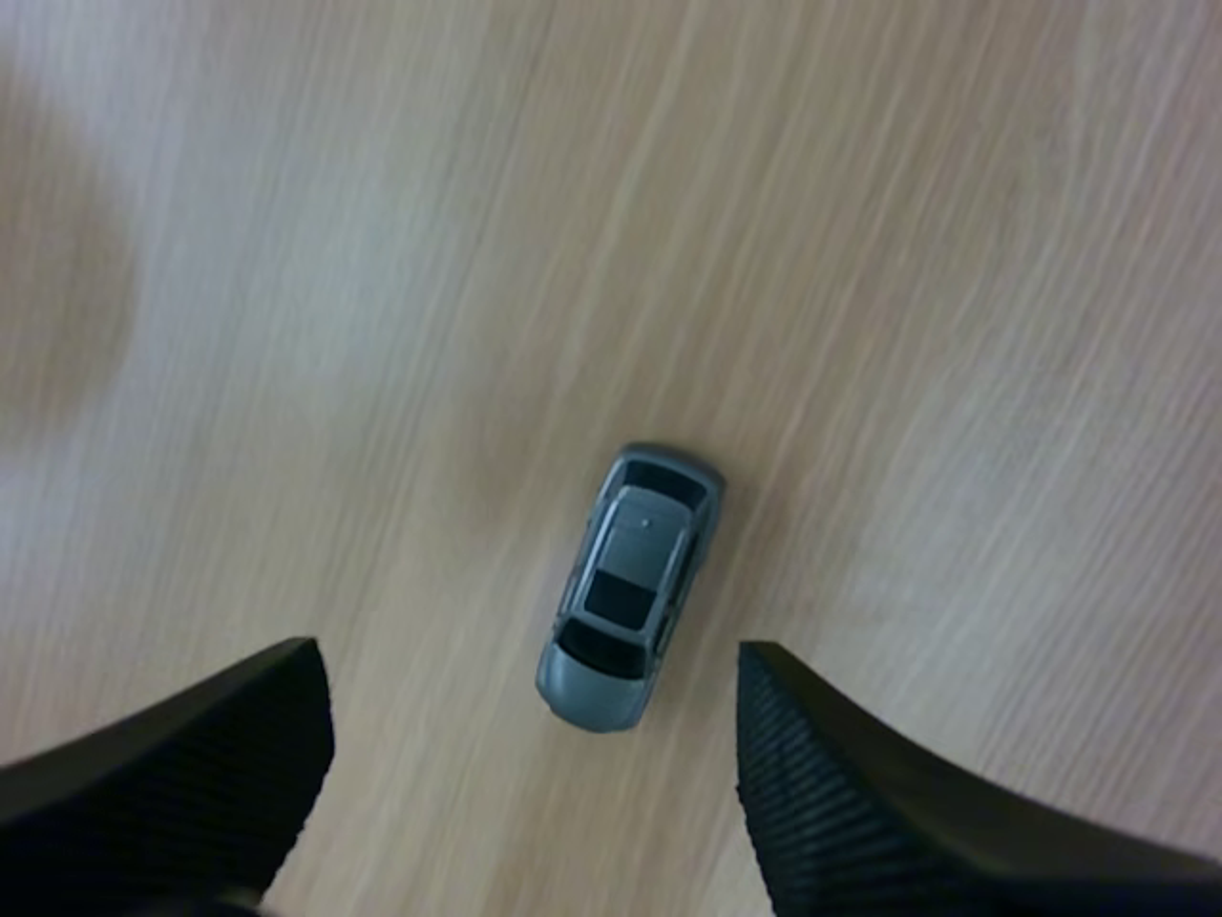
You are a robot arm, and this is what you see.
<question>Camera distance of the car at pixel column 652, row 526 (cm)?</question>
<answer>15.6 cm</answer>
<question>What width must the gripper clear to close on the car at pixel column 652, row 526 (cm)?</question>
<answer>2.5 cm</answer>
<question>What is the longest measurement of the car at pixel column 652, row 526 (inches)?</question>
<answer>2.7 in</answer>
